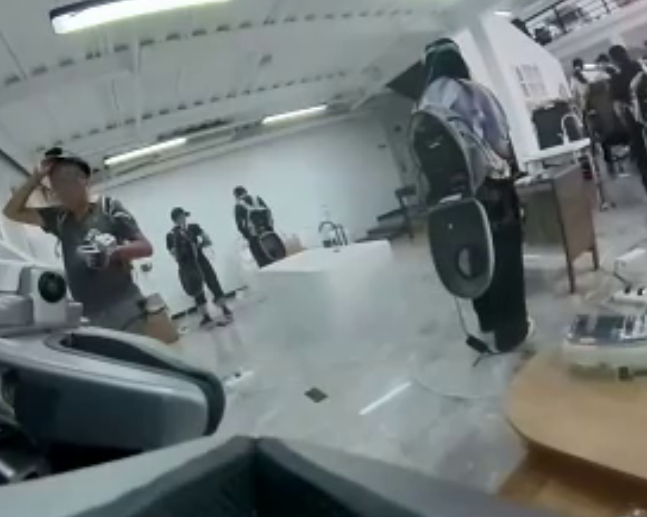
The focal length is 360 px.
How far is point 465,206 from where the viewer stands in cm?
169.3

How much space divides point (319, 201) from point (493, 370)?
383.6 centimetres

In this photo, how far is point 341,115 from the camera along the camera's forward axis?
5334 mm

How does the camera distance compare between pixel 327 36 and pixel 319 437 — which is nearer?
pixel 319 437

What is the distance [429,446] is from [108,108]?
14.252ft

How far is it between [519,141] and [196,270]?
438.5cm

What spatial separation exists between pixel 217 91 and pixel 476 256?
4.041 m

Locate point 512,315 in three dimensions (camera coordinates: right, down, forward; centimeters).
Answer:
(101.9, 30.0, 186.3)

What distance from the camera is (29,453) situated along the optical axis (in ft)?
0.402

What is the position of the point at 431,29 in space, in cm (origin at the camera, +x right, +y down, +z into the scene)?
(149.7, -296.0, 427.7)

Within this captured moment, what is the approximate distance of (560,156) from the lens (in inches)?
152.75

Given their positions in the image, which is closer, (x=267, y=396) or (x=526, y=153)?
(x=267, y=396)

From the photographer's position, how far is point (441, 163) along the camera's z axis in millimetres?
1766

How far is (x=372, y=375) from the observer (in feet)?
7.032

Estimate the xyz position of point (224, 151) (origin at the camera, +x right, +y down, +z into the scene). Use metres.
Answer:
(-1.370, -1.534, 4.846)

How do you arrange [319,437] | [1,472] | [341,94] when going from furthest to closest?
[341,94]
[319,437]
[1,472]

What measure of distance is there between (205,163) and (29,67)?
2766 millimetres

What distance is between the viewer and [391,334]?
8.654ft

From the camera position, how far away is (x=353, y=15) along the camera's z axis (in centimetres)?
366.3

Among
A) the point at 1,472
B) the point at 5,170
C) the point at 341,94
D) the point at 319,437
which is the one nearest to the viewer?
the point at 1,472

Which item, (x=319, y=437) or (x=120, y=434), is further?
(x=319, y=437)

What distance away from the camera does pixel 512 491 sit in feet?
2.189

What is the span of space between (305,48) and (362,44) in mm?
876
